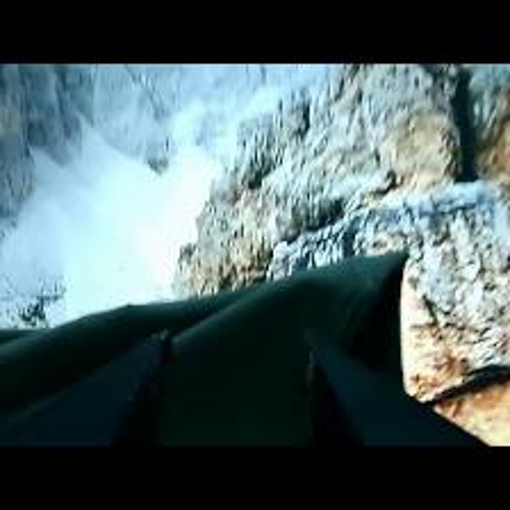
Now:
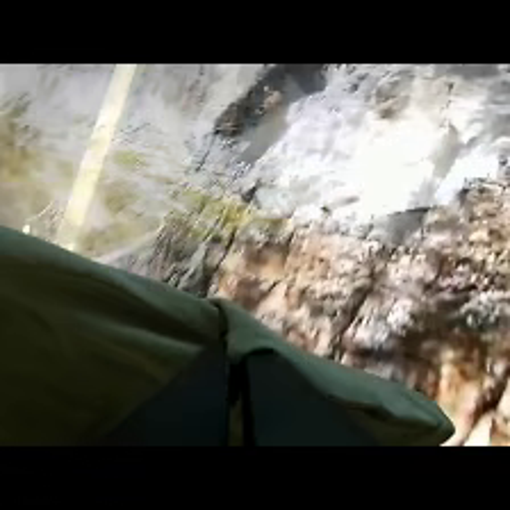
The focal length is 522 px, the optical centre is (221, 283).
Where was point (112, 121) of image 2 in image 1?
out of view
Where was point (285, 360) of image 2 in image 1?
on the gripper
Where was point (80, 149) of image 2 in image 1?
out of view
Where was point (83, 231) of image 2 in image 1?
out of view
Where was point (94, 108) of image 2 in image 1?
out of view
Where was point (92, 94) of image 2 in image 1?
out of view
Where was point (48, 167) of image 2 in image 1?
out of view
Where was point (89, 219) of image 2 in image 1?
out of view
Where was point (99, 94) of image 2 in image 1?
out of view
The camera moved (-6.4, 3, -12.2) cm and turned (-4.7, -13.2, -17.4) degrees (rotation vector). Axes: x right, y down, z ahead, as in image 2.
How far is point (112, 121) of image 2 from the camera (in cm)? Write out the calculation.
In image 1: out of view, so can't triangulate
Estimated depth ≈ 64.8 cm
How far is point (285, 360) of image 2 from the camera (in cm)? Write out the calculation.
In image 1: it moves with the camera, so can't triangulate
Estimated depth ≈ 13.5 cm
